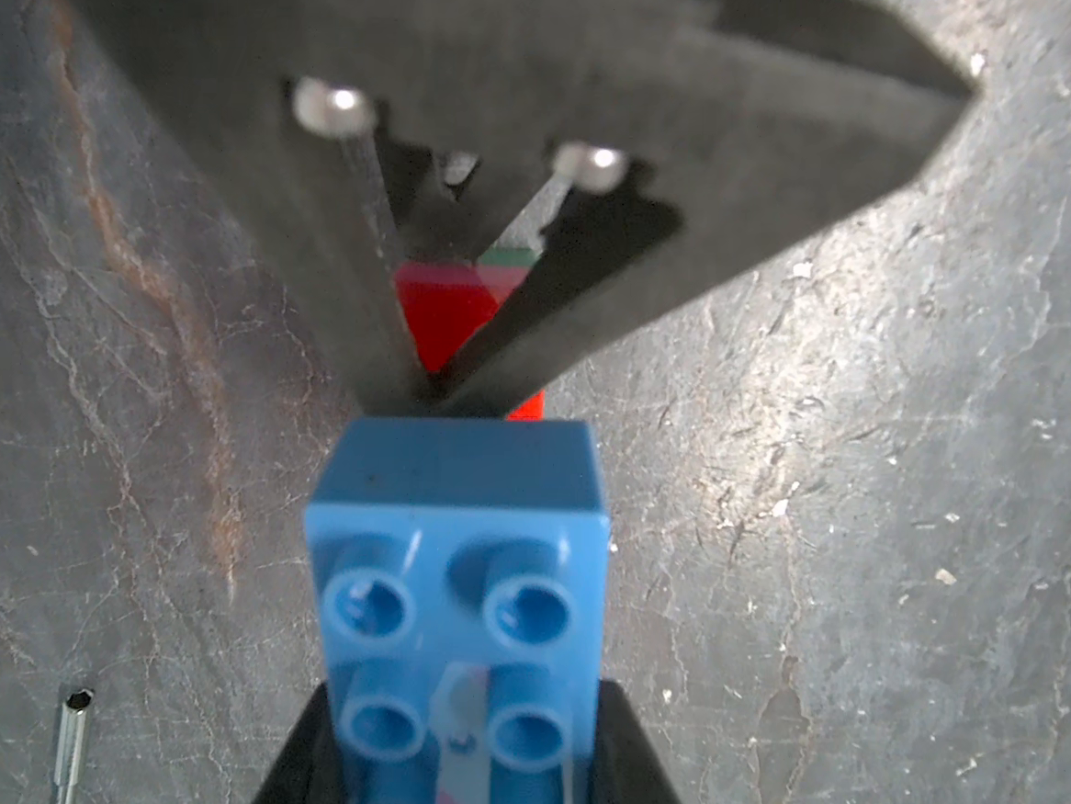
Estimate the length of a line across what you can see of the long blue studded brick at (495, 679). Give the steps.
Real size ~ 3.0 cm
Endpoints: (329, 676), (597, 681)
Size in pixels = sqrt((597 - 329)**2 + (681 - 676)**2) = 268 px
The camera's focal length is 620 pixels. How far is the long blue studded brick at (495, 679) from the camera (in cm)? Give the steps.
Depth = focal length * real size / size in pixels = 620 * 3.0 / 268 = 6.9 cm
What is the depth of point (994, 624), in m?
0.184
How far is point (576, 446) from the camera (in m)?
0.073
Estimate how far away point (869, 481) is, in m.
0.171
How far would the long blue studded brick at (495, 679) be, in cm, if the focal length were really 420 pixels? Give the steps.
Depth = focal length * real size / size in pixels = 420 * 3.0 / 268 = 4.7 cm
